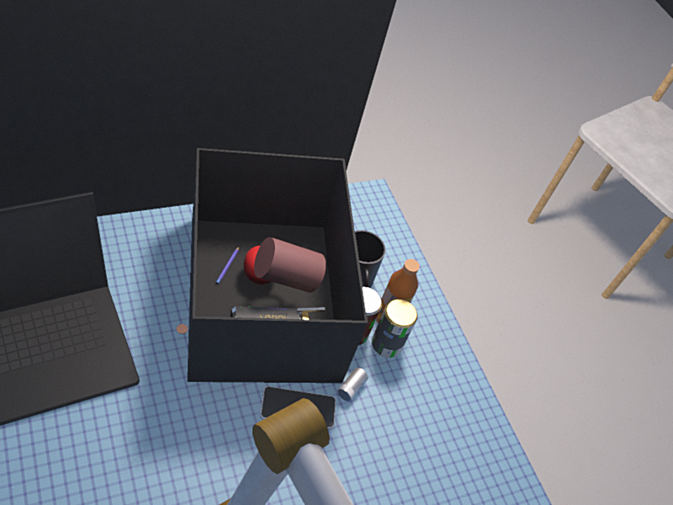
Query: Give me the depth of the battery at <352, 384>. Answer in metres.
Result: Around 1.43 m.
Query: Find which of the can at <394, 328> and pixel <347, 110> lies farther from the camera.
Result: Pixel <347, 110>.
Query: How far from the camera would you say pixel <364, 221> is? Answer in metres.
Result: Around 1.74 m.
Query: The mug at <289, 265> is how far from the camera? Answer in metres.
Result: Around 1.41 m.
Query: In the actual world, the mug at <289, 265> is how far from the can at <394, 328>? Answer in metres.
Result: Around 0.24 m.
Query: Depth estimate for pixel <448, 253>, please. Answer in metres.
Result: Around 2.59 m.
Query: Quick check: how far is pixel <224, 309> from the battery at <352, 384>? Answer in metres.
Result: Around 0.31 m.
